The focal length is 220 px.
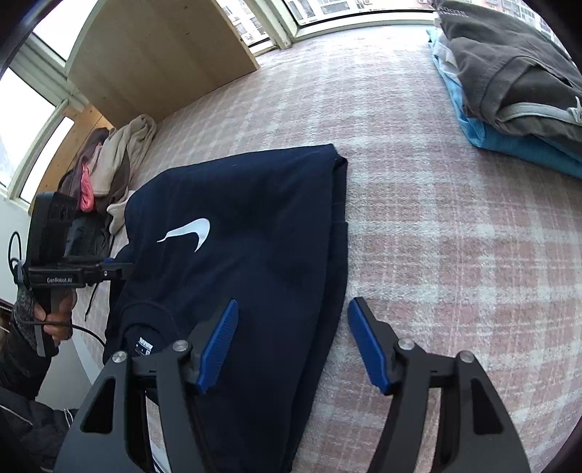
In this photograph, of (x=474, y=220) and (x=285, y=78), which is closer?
(x=474, y=220)

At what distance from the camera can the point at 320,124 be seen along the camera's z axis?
0.198 metres

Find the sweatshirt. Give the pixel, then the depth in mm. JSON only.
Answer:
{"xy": [247, 233], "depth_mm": 170}

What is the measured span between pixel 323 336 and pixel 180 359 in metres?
0.087

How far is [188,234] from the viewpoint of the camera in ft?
0.618

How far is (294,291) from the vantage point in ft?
0.453

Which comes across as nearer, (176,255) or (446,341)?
(446,341)

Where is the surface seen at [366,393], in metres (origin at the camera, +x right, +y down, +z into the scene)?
(0.044, 0.089, 0.106)

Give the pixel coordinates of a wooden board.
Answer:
[156, 58]

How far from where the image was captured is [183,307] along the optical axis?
0.555 feet

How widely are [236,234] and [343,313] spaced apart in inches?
3.96

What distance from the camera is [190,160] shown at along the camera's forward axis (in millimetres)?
286

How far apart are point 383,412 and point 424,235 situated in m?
0.113

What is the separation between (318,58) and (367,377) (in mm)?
406

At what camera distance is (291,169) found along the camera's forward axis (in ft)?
0.523

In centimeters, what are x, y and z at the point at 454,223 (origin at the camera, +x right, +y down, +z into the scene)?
(10.6, -1.2, 11.7)

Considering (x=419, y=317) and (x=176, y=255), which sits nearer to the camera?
(x=419, y=317)

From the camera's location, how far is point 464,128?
125 mm

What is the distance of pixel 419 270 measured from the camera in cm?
11.9
